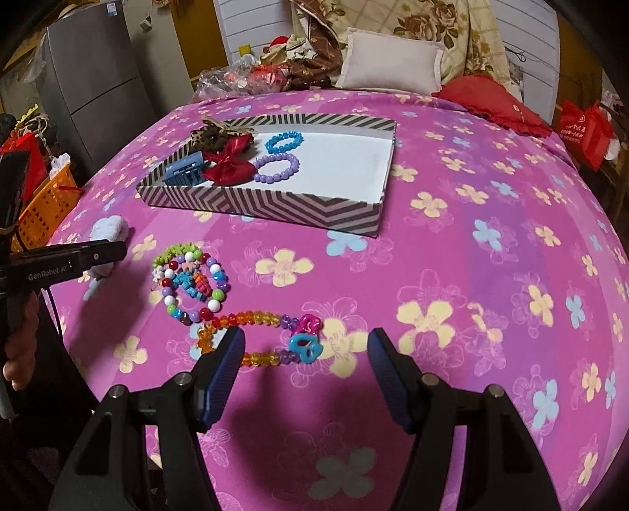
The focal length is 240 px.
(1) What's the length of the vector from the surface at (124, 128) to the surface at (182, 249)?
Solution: Straight line: 146.8 cm.
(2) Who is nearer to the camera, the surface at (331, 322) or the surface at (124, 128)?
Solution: The surface at (331, 322), by the look of it.
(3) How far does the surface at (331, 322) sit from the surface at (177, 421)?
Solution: 12.3 cm
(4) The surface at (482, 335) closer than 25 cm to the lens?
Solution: yes
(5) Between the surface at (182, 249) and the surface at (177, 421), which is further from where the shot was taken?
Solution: The surface at (182, 249) is the farther one.
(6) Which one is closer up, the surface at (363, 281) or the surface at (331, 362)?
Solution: I'd say the surface at (331, 362).
